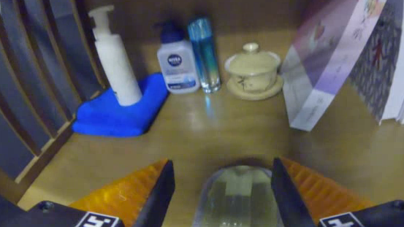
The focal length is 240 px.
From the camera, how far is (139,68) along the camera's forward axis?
1.302ft

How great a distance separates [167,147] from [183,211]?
0.101 m

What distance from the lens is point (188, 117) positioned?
32.6cm

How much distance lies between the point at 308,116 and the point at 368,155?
0.086 meters

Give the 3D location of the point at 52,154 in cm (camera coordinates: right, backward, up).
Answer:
(-21.5, -28.4, -7.9)

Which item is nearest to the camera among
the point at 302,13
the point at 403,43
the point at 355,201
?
the point at 355,201

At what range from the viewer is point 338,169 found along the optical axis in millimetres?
197

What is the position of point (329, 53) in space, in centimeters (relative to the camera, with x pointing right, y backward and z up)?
(12.0, -19.1, 6.1)

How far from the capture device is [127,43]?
0.366 m

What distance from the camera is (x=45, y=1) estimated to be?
0.799ft

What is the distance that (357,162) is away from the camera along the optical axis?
0.195 m

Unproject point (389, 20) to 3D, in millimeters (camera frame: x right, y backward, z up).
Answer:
(184, -158, 95)

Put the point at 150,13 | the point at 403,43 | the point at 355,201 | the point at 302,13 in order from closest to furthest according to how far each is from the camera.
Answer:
the point at 355,201, the point at 403,43, the point at 302,13, the point at 150,13

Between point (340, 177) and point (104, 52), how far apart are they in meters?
0.336

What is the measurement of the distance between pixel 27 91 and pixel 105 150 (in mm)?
137

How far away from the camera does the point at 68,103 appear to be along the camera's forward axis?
0.326 metres

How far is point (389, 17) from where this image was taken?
0.511ft

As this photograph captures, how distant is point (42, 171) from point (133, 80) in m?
0.214

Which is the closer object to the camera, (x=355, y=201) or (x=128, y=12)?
(x=355, y=201)

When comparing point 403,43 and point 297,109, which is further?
point 297,109

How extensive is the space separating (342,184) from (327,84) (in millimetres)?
115

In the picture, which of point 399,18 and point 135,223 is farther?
point 399,18

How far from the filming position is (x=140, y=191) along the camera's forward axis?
0.371ft
